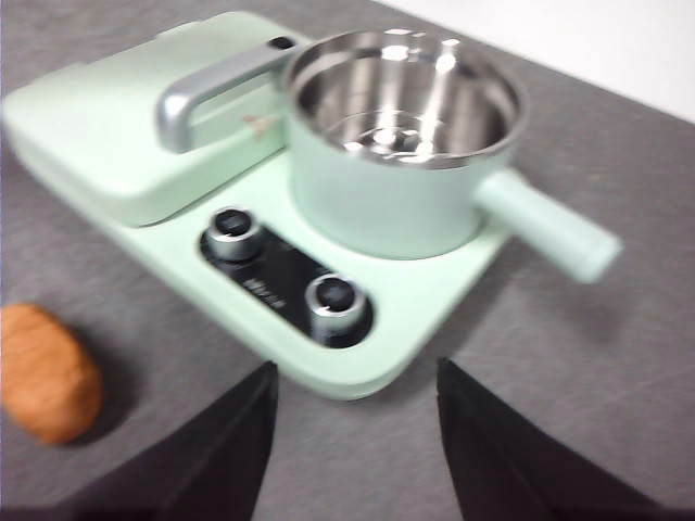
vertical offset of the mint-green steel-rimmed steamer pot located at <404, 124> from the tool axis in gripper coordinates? Shift 3.2 cm up.
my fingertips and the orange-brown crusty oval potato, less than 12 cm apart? no
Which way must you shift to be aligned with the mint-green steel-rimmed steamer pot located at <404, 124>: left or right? Hmm, right.
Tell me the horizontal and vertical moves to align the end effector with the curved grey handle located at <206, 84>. 10.0 cm left and 6.2 cm up.
